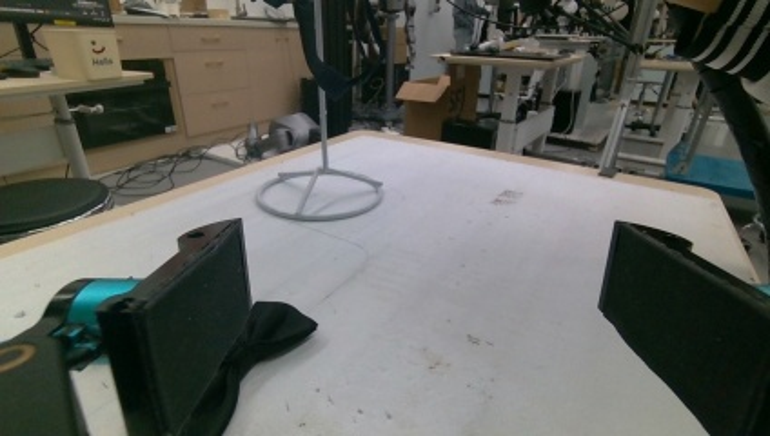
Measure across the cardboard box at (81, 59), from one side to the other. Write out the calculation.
Physical span: about 15.5 cm
Edges: (81, 28), (81, 79)
Span in the image = 79 - 28 = 51 px
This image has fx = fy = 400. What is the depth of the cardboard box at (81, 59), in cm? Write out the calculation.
Depth = focal length * physical span / span in the image = 400 * 15.5 / 51 = 121.6 cm
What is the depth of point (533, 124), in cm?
239.0
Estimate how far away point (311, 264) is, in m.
0.309
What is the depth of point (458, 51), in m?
2.048
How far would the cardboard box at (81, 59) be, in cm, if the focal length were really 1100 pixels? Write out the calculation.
Depth = focal length * physical span / span in the image = 1100 * 15.5 / 51 = 334.3 cm
